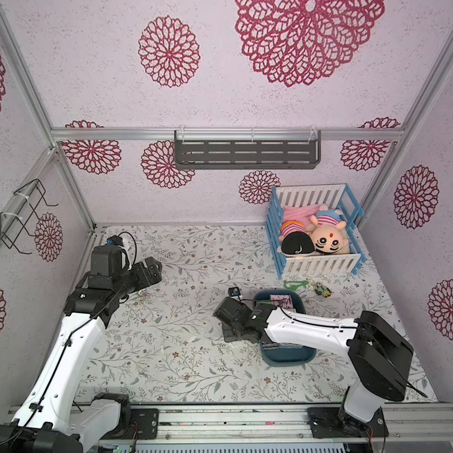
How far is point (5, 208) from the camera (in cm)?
76.5
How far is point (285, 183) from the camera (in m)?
1.140
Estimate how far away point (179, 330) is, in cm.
93.4
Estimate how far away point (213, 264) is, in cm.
110.7
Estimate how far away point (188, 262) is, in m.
1.113
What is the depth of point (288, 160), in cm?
96.0
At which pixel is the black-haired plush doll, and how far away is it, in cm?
(296, 242), 101.6 cm
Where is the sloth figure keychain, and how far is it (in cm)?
(324, 291), 100.9 cm
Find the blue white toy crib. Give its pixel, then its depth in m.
(340, 196), 1.126 m
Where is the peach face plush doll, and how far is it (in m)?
(326, 227), 1.042 m
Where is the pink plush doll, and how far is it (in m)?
(298, 217), 1.139 m
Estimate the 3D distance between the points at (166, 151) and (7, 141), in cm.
47.3
